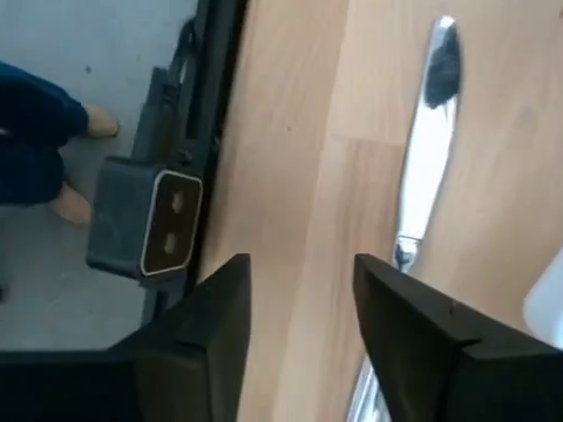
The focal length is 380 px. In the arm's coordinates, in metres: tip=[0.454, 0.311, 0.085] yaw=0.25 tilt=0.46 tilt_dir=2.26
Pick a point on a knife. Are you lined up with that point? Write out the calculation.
Knife: pixel (434, 122)
Where the gripper would land: (323, 257)
Offset right in the picture ≈ 0.053 m
Offset up in the picture ≈ 0.065 m
Picture right, in the arm's axes = (cos(yaw), sin(yaw)) = (cos(0.25), sin(0.25)) = (0.969, 0.247)
Picture up, in the arm's axes = (-sin(yaw), cos(yaw)) = (-0.247, 0.969)
Move = offset right × picture right + offset up × picture up = 0.053 × (0.969, 0.247) + 0.065 × (-0.247, 0.969) = (0.035, 0.076) m
Goal = tip + move = (0.454, 0.311) + (0.035, 0.076) = (0.489, 0.387) m
Distance to move = √(0.035² + 0.076²) = 0.084 m
Lined up (within 0.02 m)? 0.084 ≥ 0.02, so no
